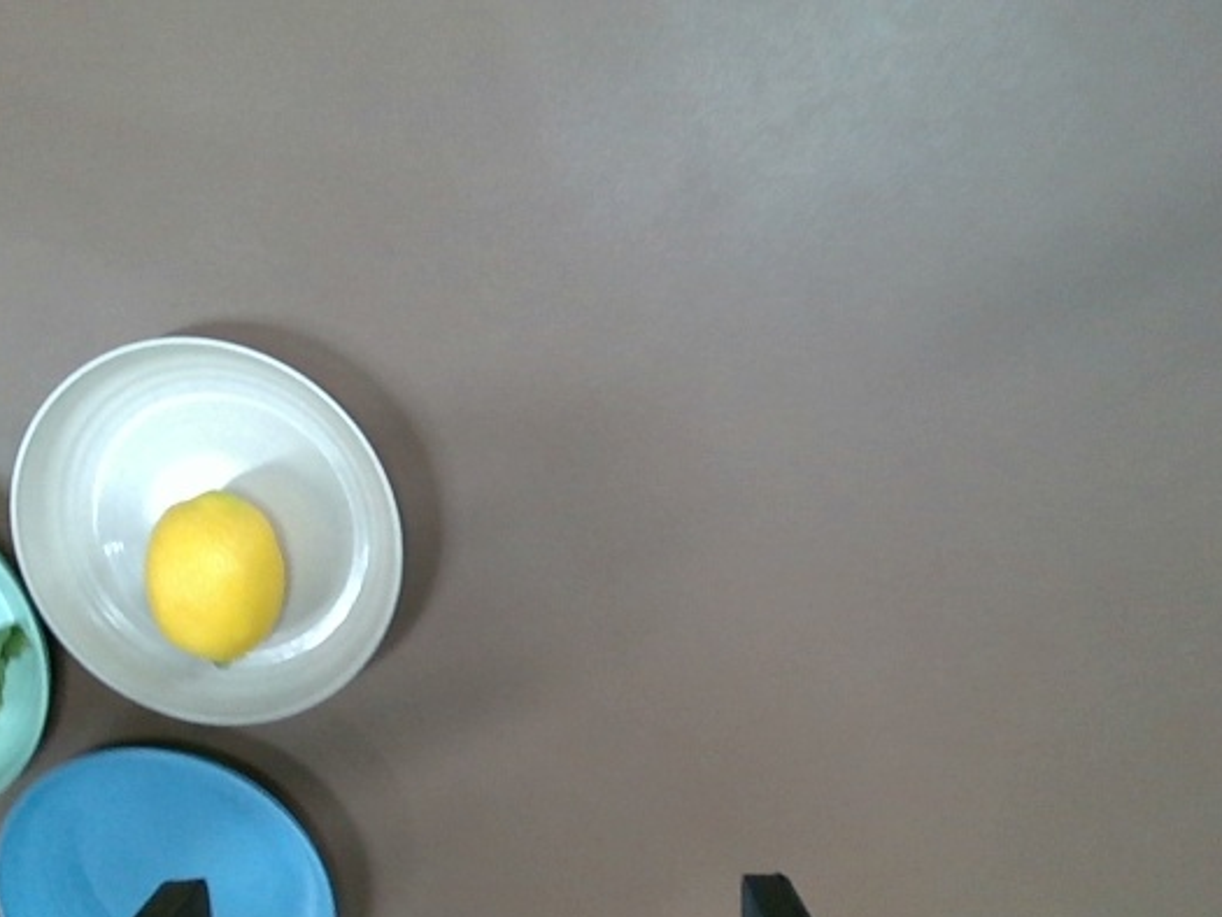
- width across the lemon seen at <217, 578>: 6.3 cm
